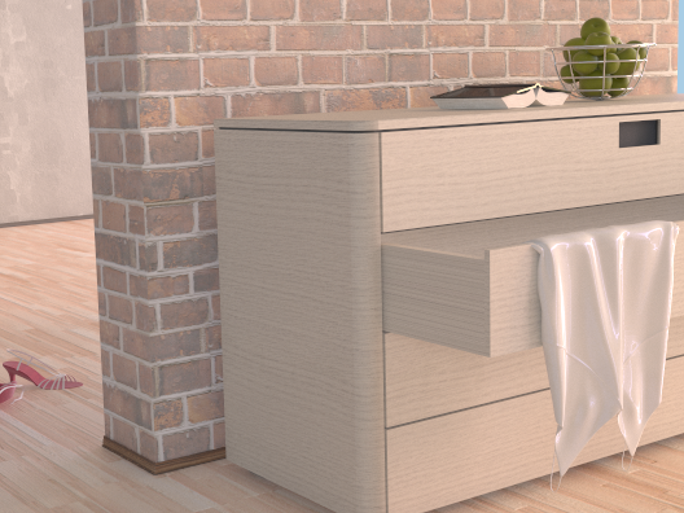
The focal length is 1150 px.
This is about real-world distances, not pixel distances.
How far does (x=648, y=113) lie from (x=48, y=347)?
1.67 metres

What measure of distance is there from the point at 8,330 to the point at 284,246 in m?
1.63

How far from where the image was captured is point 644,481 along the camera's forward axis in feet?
6.36

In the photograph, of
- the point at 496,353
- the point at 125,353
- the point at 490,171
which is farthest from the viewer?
the point at 125,353

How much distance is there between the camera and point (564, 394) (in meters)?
1.56

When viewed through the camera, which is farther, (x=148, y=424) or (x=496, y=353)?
(x=148, y=424)

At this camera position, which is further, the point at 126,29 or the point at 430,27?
the point at 430,27

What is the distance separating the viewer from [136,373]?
2006mm

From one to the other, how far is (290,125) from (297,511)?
0.60 metres

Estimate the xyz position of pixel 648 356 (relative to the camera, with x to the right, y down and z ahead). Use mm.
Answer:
(437, 144, 1694)

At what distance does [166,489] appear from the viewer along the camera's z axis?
191 cm

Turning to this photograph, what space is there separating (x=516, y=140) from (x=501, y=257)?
347 mm

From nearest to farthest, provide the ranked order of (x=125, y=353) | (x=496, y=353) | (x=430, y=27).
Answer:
1. (x=496, y=353)
2. (x=125, y=353)
3. (x=430, y=27)

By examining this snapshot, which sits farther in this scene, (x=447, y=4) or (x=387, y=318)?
(x=447, y=4)

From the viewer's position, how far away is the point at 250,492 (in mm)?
1894

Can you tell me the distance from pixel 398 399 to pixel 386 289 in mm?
169

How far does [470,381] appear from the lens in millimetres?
1787

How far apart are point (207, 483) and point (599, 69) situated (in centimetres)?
109

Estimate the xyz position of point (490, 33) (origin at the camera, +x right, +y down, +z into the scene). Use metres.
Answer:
(0.30, -0.45, 2.36)

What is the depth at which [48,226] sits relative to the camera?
5.54 m

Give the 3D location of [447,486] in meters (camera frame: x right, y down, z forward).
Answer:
(0.16, 0.35, 1.78)

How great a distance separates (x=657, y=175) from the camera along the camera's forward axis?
6.58 ft

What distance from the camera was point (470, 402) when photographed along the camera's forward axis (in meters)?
1.79
